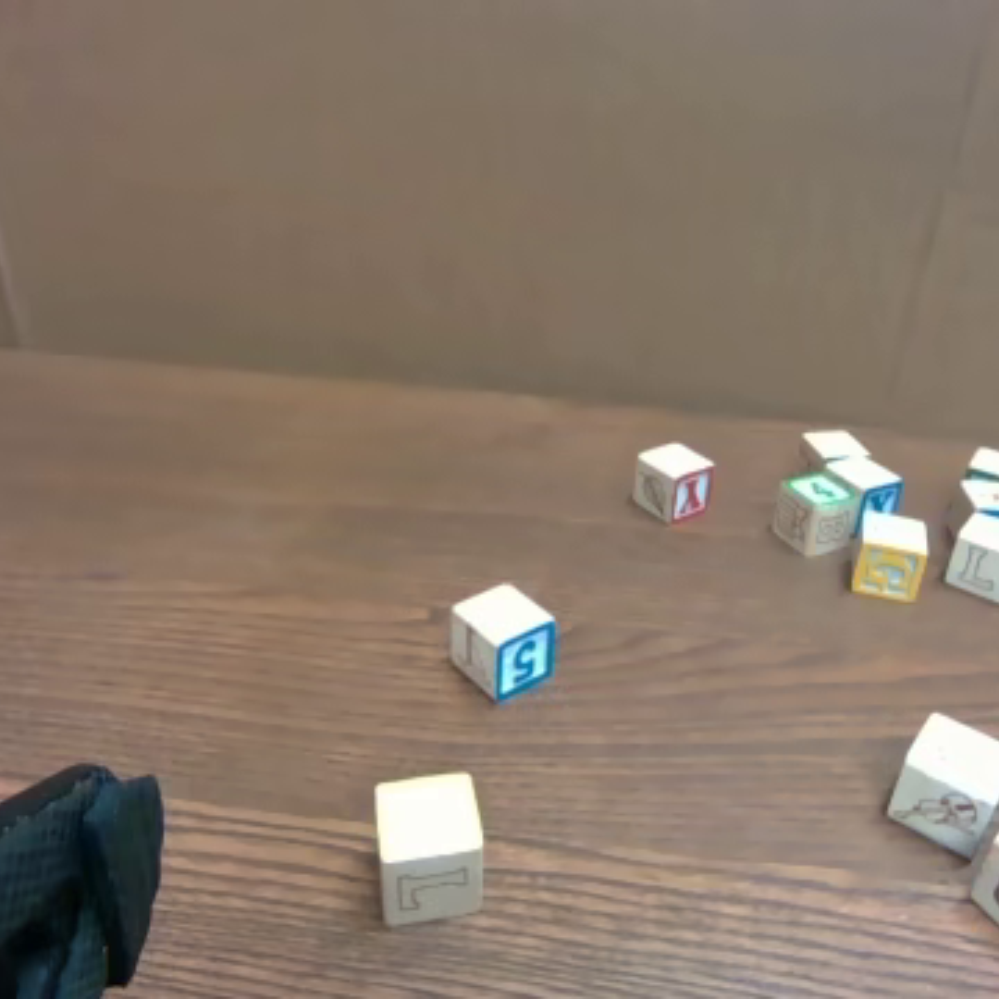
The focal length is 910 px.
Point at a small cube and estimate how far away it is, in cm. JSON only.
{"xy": [955, 772], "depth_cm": 29.8}
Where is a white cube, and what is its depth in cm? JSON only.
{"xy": [994, 545], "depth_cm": 43.2}
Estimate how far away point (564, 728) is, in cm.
34.7
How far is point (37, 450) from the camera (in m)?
0.523
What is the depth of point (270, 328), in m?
0.662
